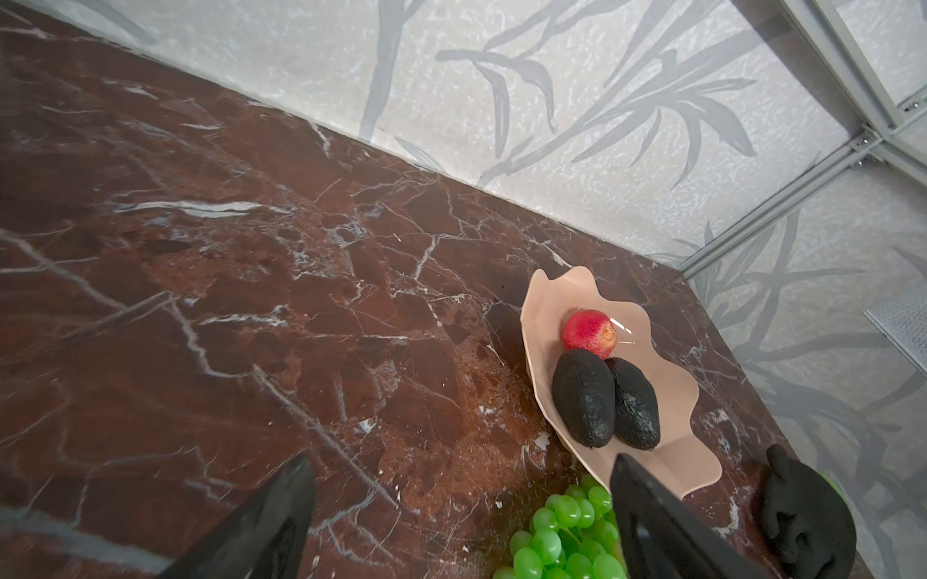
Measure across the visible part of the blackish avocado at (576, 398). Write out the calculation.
Real size ≈ 5.7 cm
Opposite edges: (553, 398), (614, 398)
Apparent size = 614 - 553 = 61 px
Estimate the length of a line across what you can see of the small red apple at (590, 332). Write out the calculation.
Real size ≈ 5.8 cm
Opposite edges: (564, 326), (616, 338)
Apparent size = sqrt((616 - 564)^2 + (338 - 326)^2) = 53 px
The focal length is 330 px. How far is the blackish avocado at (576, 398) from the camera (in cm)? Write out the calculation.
Distance from the camera = focal length * real size / apparent size = 330 * 5.7 / 61 = 30.8 cm
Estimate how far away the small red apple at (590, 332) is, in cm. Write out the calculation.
Distance from the camera = focal length * real size / apparent size = 330 * 5.8 / 53 = 36.1 cm
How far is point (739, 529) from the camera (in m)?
0.387
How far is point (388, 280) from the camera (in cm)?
34.1
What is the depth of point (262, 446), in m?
0.214
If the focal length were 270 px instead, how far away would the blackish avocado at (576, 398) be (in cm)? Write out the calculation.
Distance from the camera = focal length * real size / apparent size = 270 * 5.7 / 61 = 25.2 cm
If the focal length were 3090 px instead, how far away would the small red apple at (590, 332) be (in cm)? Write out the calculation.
Distance from the camera = focal length * real size / apparent size = 3090 * 5.8 / 53 = 338.2 cm
